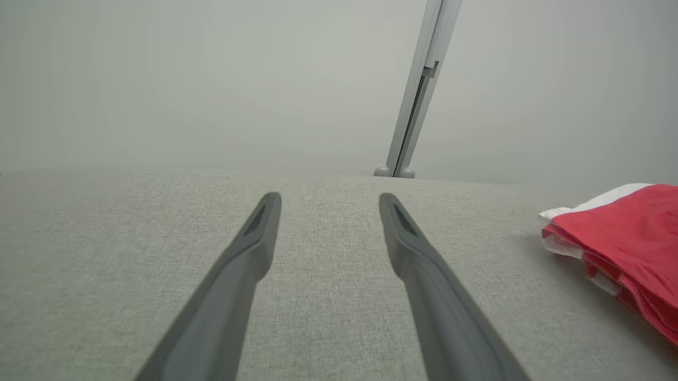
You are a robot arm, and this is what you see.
I'd like to know the distance between the surface at 392,121 and the surface at 164,175.
Between the surface at 392,121 and the surface at 164,175, the distance is 0.480 m.

Which is closer to where the photo was taken from, the surface at 624,252 or the surface at 291,139?
Between the surface at 624,252 and the surface at 291,139, the one that comes first in depth is the surface at 624,252.

So how far away from us is the surface at 523,261 in this picture?
From the lens, the surface at 523,261 is about 0.234 m away.

In terms of distance from the camera, by what margin does the surface at 392,121 exceed the surface at 146,190?
Taking the surface at 146,190 as the reference, the surface at 392,121 is farther away by 0.347 m.

How far away from the viewer does the surface at 471,160 sit?
The z-distance from the camera to the surface at 471,160 is 0.695 m.

I'd like the distance from the camera to the surface at 164,175.
The distance from the camera to the surface at 164,175 is 0.310 m.

How far would I have to move to get from the surface at 471,160 to the surface at 523,261 in a straight line?
The estimated distance from the surface at 523,261 to the surface at 471,160 is 0.516 m.

